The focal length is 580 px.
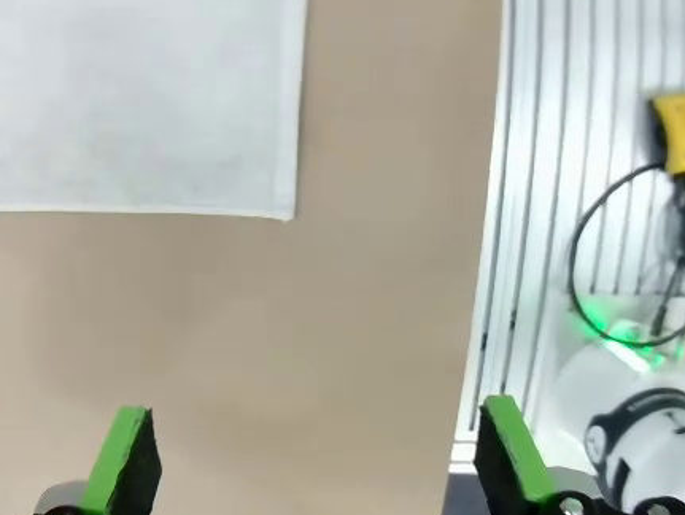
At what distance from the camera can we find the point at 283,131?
0.429m

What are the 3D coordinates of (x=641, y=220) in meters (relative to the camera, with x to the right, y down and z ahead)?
(0.335, -0.041, 0.586)

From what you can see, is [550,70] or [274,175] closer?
[274,175]

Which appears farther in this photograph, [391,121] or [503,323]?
[503,323]

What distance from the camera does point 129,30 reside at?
1.339 ft

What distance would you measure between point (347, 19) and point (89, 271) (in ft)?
0.966

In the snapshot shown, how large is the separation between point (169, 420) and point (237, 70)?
12.23 inches

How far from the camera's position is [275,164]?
436 mm

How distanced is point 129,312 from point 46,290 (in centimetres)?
8.2

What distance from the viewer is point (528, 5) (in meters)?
0.530

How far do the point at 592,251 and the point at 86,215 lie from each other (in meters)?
0.509

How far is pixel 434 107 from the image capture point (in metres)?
0.424

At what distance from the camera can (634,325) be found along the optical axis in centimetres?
59.1

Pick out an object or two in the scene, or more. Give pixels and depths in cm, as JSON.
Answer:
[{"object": "towel", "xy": [119, 38], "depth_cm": 40.9}]

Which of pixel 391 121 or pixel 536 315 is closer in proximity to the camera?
pixel 391 121

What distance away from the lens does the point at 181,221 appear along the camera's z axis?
1.468 ft

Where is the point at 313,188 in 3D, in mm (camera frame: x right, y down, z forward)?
(-22, -53, 440)

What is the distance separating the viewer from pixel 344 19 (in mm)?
408
